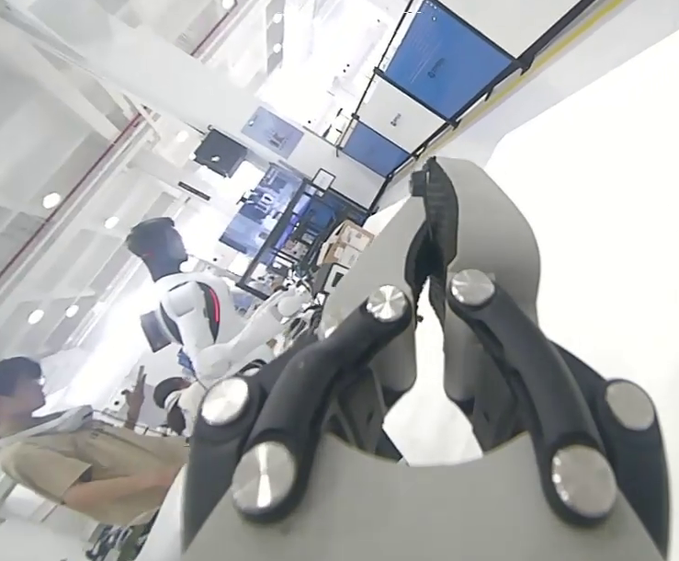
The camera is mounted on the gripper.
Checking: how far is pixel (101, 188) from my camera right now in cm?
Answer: approx. 780 cm
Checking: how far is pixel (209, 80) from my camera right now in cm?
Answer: approx. 526 cm
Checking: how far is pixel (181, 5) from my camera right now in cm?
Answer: approx. 655 cm
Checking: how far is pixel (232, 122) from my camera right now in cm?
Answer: approx. 535 cm
